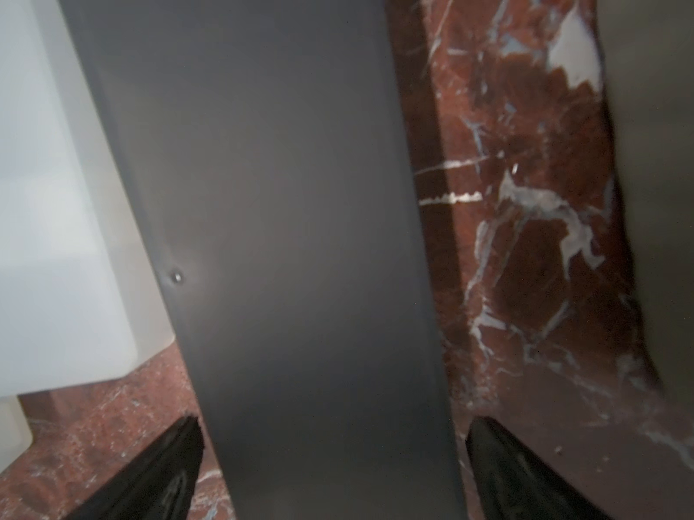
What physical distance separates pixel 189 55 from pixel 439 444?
0.364 feet

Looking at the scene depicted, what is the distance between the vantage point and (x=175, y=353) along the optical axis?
0.103 metres

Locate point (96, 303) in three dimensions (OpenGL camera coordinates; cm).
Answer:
(-6.7, -1.1, -7.5)

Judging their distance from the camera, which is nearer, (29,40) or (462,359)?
(29,40)

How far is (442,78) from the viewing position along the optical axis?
0.087m

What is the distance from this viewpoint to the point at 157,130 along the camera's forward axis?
68 mm

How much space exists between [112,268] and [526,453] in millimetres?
116

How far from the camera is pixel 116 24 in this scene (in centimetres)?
6.3

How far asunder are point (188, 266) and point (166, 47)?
48 mm

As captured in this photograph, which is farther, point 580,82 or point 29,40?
point 580,82

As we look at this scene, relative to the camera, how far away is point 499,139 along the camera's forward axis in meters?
0.091

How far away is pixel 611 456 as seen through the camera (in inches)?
4.43

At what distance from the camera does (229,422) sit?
0.080m

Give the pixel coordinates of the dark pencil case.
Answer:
[279,202]

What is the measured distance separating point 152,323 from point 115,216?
1.13 inches

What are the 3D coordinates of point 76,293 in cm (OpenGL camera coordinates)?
(-7.2, -0.8, -7.5)

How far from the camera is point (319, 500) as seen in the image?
85mm

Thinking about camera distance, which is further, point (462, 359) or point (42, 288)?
point (462, 359)
